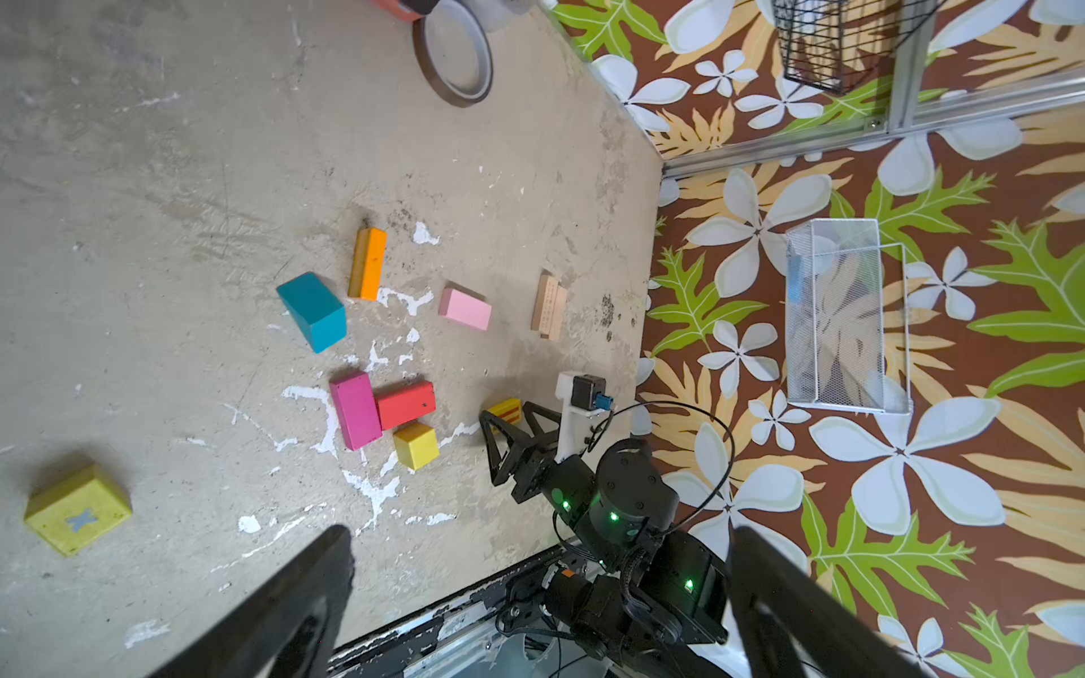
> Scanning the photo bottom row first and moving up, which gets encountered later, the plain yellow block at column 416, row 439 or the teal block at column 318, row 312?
the teal block
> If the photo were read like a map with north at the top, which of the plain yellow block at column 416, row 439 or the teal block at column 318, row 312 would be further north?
the teal block
